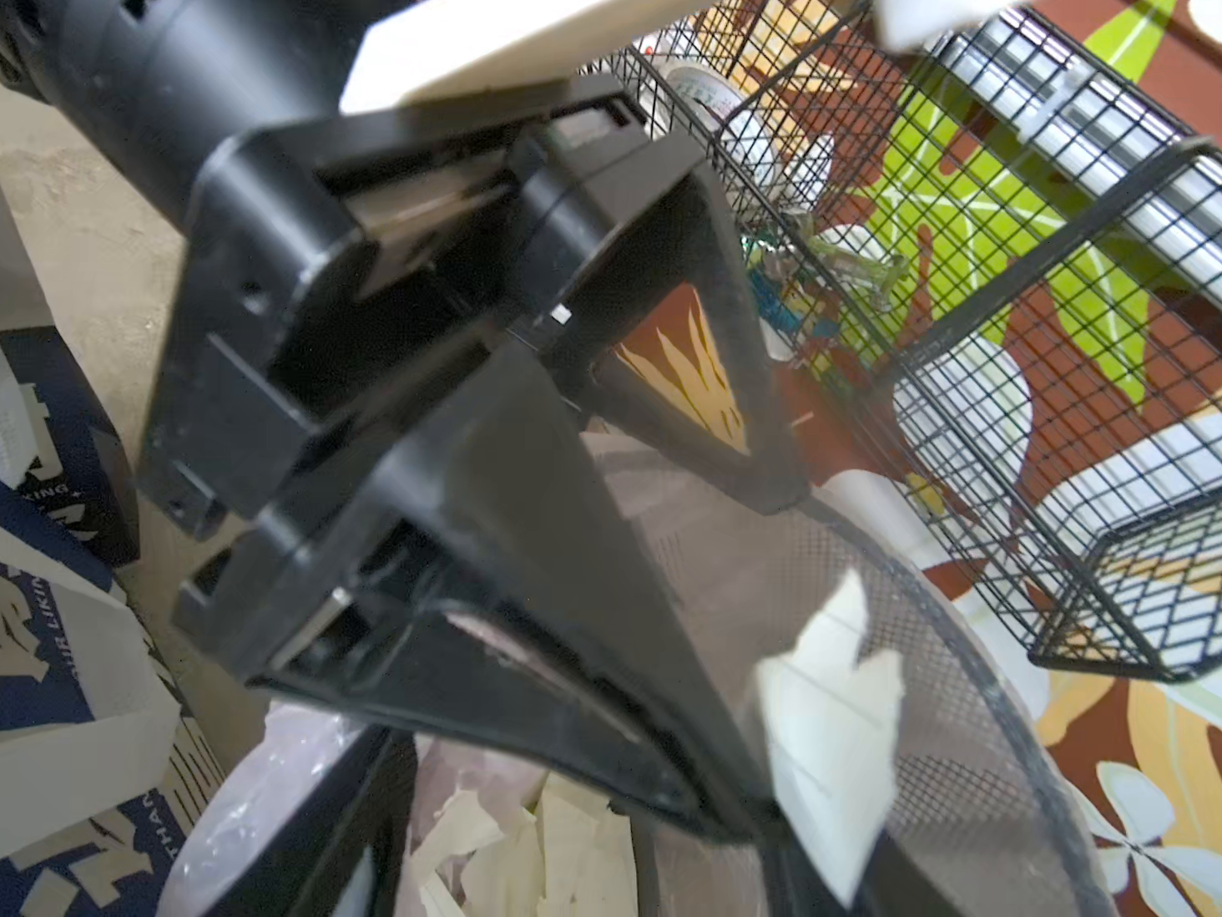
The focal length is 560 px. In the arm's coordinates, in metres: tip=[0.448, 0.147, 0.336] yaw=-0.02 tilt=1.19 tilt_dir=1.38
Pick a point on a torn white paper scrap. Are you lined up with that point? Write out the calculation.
Torn white paper scrap: at (830, 748)
Spot straight below the gripper: (578, 735)
Gap right in the picture: about 0.022 m
Gap up in the picture: about -0.007 m
Picture right, in the arm's axes = (cos(yaw), sin(yaw)) = (cos(-0.02), sin(-0.02)) = (1.000, -0.020)
Picture up, in the arm's axes = (-sin(yaw), cos(yaw)) = (0.020, 1.000)
Move = gap right * picture right + gap up * picture up = 0.022 * (1.000, -0.020) + (-0.007) * (0.020, 1.000) = (0.022, -0.007) m
Target = tip + move = (0.448, 0.147) + (0.022, -0.007) = (0.470, 0.140) m
Distance to move = sqrt(0.022^2 + (-0.007)^2) = 0.023 m
Lined up (within 0.02 m)? 0.023 >= 0.02, so no
